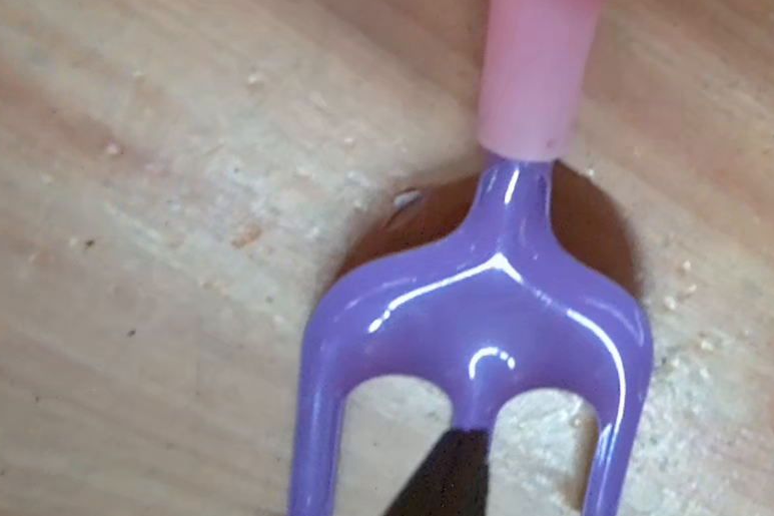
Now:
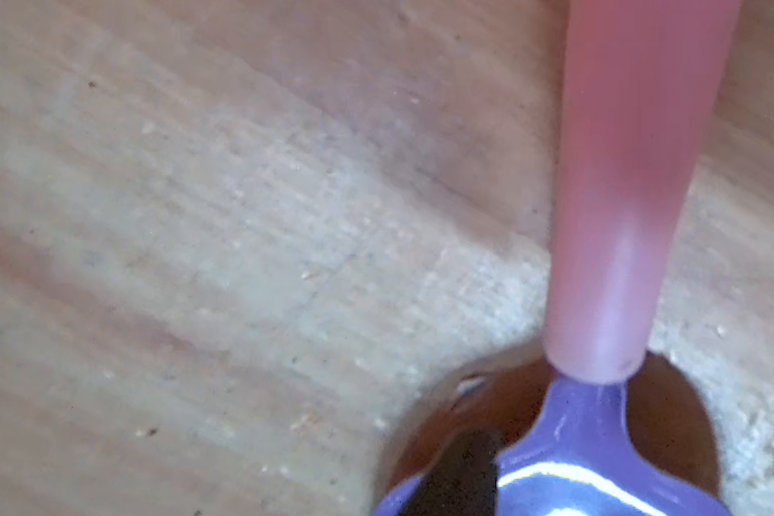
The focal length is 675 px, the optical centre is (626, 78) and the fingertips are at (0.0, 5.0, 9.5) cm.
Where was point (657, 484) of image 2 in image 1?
[579, 280]
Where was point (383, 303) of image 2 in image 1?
[325, 113]
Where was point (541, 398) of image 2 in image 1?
[471, 199]
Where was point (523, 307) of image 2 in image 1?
[458, 123]
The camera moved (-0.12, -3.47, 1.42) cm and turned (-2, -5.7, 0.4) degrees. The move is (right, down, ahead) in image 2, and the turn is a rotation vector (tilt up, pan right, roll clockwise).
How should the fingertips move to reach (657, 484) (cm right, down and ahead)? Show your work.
Match in image 1: (579, 280)
Lens distortion: small
With the camera's turn undone = (579, 280) rotated by (2, 5.7, -0.4) degrees = (648, 254)
Parallax in y = 254 − 484 = -230 px
Pixels from centre = 254 − 78 = 176 px
Depth = (focal length × move down − pixels from centre × move ahead) ÷ parallax = (675 × (-3.47) − 176 × 1.42) ÷ (-230) = (-2342.25 − 249.92) ÷ (-230) = -2592.17 ÷ (-230) = 11.3 cm
Right of the camera ≈ 0.5 cm
Down from the camera ≈ 6.4 cm
From the fingertips = (right, down, depth) − fingertips = (0.5, 6.4, 11.3) − (0.0, 5.0, 9.5) = (0.5, 1.4, 1.8) cm
Between the fingers? no
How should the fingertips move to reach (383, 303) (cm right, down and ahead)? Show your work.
Match in image 1: (325, 113)
Lens distortion: small
With the camera's turn undone = (325, 113) rotated by (2, 5.7, -0.4) degrees = (403, 90)
Parallax in y = 90 − 303 = -213 px
Pixels from centre = 90 − 78 = 12 px
Depth = (focal length × move down − pixels from centre × move ahead) ÷ parallax = (675 × (-3.47) − 12 × 1.42) ÷ (-213) = (-2342.25 − 17.04) ÷ (-213) = -2359.29 ÷ (-213) = 11.1 cm
Right of the camera ≈ -4.0 cm
Down from the camera ≈ 3.5 cm
From the fingertips = (right, down, depth) − fingertips = (-4.0, 3.5, 11.1) − (0.0, 5.0, 9.5) = (-4.0, -1.5, 1.6) cm
Between the fingers? no
